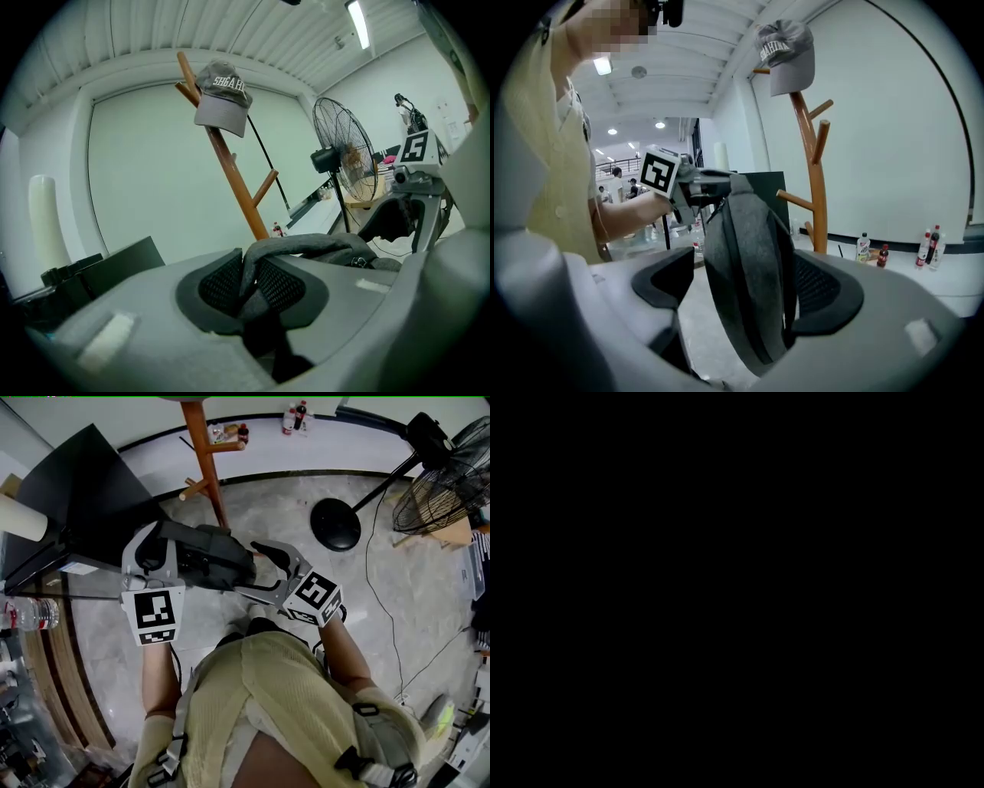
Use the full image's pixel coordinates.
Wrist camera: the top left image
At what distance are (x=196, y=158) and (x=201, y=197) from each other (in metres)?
0.35

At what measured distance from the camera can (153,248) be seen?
30.6cm

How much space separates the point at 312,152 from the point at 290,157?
27.82 inches

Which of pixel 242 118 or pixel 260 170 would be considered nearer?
pixel 242 118

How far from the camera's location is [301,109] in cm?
208.3

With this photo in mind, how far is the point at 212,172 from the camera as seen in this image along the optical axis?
987 mm

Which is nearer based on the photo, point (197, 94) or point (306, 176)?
point (197, 94)

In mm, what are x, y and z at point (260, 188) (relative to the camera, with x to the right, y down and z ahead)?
(31, -9, 251)

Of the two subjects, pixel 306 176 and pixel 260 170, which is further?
pixel 306 176

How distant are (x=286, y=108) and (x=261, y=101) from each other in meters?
0.60

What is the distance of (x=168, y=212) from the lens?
0.77 meters

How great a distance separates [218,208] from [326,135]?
0.99 metres

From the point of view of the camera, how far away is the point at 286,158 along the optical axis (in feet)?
4.82

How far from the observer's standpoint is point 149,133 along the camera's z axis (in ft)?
2.54

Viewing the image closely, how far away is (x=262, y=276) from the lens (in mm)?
86

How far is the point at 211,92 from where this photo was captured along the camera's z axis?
0.657 ft

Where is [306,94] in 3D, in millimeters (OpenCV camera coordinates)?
(1392, -2320, 2041)
